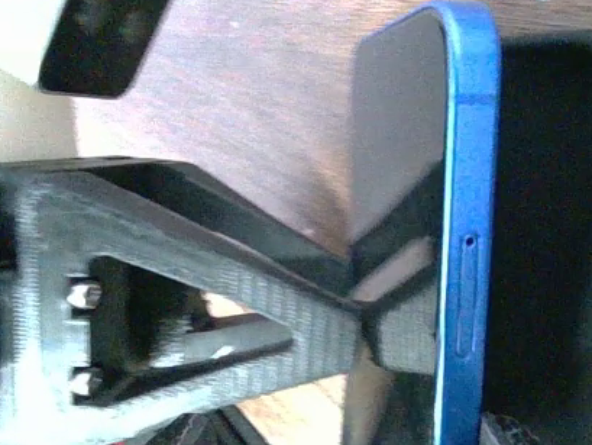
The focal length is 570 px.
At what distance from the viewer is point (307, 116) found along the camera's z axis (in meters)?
0.190

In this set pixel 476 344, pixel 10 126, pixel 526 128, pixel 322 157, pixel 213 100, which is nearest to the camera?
pixel 476 344

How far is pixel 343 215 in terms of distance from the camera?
17.7 centimetres

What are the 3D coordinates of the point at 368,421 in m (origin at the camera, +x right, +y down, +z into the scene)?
(0.017, 0.047, 0.132)

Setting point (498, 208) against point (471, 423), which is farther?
point (498, 208)

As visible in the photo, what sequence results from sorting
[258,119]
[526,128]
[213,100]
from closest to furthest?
1. [526,128]
2. [258,119]
3. [213,100]

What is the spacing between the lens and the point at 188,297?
17.5 centimetres

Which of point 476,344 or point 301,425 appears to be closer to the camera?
point 476,344

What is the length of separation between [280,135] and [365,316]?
0.299 ft

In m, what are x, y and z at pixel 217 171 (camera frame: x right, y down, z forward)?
(-0.033, -0.022, 0.246)

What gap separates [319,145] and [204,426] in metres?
0.114

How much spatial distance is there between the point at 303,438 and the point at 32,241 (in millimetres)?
122

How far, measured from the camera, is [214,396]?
0.135 m

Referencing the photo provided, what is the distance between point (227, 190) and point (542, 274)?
0.094 metres

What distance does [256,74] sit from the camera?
216mm

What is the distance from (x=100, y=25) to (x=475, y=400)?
12.2 centimetres

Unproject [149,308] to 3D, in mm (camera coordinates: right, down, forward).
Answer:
(-43, 25, 169)

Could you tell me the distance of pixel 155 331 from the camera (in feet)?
0.563

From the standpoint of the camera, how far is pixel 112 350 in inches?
5.53

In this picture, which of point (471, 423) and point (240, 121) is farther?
point (240, 121)

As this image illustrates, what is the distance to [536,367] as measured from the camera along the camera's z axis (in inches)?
4.76

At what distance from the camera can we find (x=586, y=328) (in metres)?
0.111
